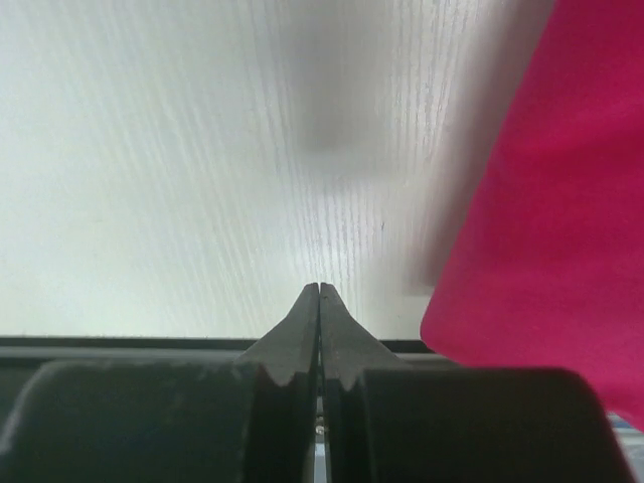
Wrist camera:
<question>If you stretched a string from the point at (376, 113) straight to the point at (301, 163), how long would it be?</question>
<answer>approx. 3.7 cm</answer>
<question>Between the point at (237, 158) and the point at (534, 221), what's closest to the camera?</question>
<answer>the point at (534, 221)</answer>
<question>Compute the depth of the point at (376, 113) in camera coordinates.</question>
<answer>approx. 14.8 cm</answer>
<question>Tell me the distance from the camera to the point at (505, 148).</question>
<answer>approx. 12.3 cm</answer>
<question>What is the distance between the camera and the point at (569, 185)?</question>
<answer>approx. 11.5 cm</answer>
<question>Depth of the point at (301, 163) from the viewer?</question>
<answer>approx. 16.3 cm</answer>
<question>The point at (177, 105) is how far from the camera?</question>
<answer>approx. 14.9 cm</answer>
